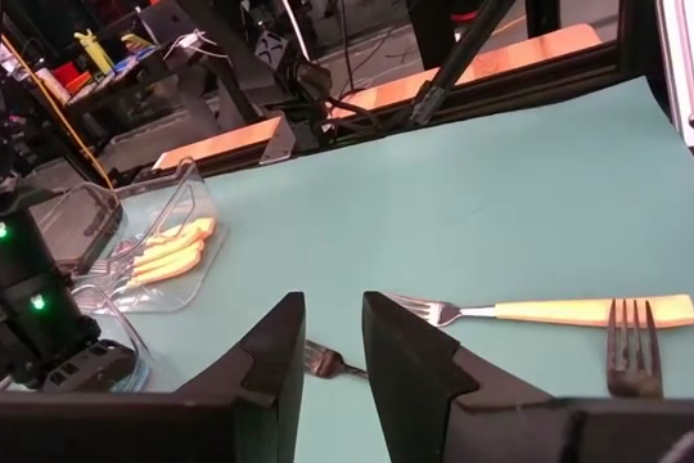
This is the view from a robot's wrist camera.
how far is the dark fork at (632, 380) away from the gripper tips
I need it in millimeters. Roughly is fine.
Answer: Approx. 244 millimetres
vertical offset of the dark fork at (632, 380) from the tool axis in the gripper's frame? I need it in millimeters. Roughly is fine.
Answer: 108 millimetres down
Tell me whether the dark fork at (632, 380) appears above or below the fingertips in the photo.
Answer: Below
